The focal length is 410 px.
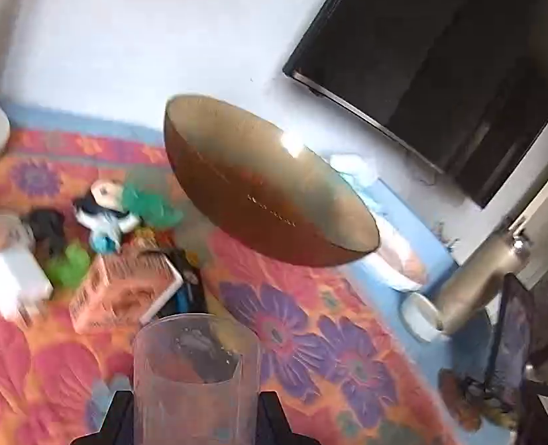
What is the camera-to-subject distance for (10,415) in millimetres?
146

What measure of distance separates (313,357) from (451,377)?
26.8 centimetres

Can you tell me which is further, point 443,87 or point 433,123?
point 433,123

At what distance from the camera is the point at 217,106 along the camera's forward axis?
1.623 ft

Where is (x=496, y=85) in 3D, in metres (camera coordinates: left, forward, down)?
(-0.461, 0.712, -0.295)

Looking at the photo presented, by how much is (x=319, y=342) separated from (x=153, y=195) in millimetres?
188

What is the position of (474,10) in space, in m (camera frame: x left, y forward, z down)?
(-0.334, 0.534, -0.349)

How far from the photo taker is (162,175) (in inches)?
16.24

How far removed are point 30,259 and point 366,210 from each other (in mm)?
390

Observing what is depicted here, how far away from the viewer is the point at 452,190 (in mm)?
1187

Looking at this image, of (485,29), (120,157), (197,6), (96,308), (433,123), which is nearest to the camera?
(96,308)

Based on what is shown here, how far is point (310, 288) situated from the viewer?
0.413 meters

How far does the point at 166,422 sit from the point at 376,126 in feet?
1.952

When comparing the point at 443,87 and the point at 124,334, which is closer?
the point at 124,334

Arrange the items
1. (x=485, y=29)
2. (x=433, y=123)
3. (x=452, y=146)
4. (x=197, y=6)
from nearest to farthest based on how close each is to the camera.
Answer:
(x=197, y=6) → (x=485, y=29) → (x=433, y=123) → (x=452, y=146)

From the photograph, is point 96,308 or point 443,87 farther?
point 443,87

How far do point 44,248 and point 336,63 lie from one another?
1.325ft

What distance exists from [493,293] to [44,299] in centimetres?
55.5

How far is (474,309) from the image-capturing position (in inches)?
21.14

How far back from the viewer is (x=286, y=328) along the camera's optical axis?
0.335m

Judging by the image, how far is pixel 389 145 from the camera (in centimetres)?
85.2

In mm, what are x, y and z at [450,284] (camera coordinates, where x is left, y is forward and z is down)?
(-265, 561, 79)

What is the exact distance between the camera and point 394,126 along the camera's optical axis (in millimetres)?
637
